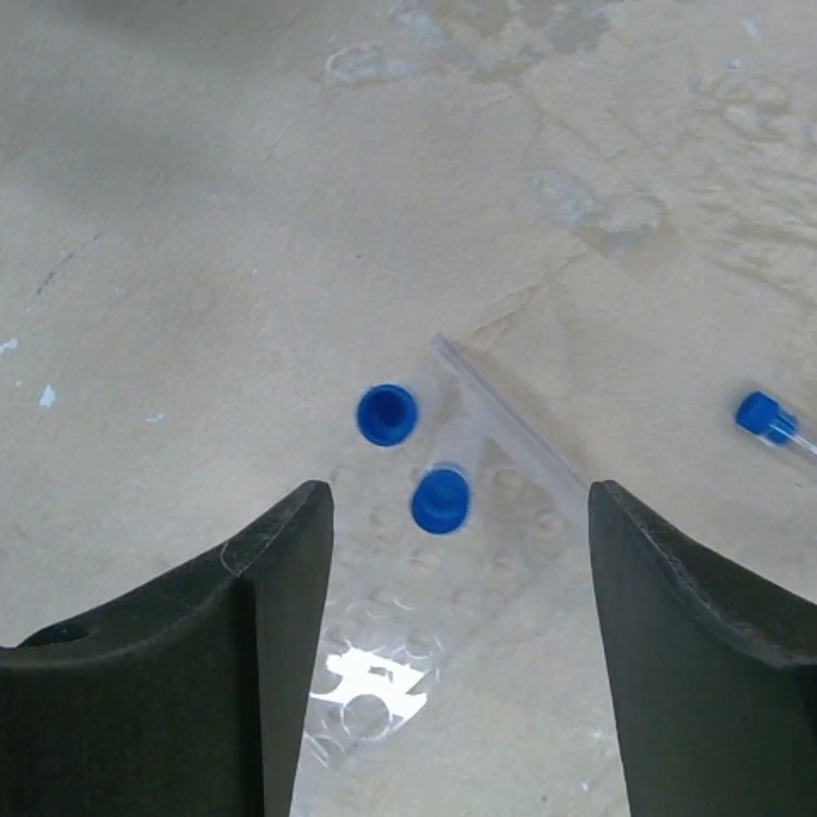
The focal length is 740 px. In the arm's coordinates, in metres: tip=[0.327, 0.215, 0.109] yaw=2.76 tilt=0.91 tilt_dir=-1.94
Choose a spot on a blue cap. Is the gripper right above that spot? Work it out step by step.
Blue cap: pixel (441, 494)
Where the gripper would land: (461, 491)
Gap right in the image: about -0.004 m
Gap up in the image: about -0.001 m
Image right, in the arm's axes = (cos(yaw), sin(yaw)) = (cos(2.76), sin(2.76)) = (-0.928, 0.372)
Image up, in the arm's axes = (-sin(yaw), cos(yaw)) = (-0.372, -0.928)
Move = gap right * image right + gap up * image up = -0.004 * (-0.928, 0.372) + (-0.001) * (-0.372, -0.928) = (0.004, -0.001) m
New position = tip + move = (0.327, 0.215) + (0.004, -0.001) = (0.331, 0.214) m
Distance to move = sqrt(0.004^2 + (-0.001)^2) = 0.004 m
Lined up (within 0.02 m)? 0.004 < 0.02, so yes
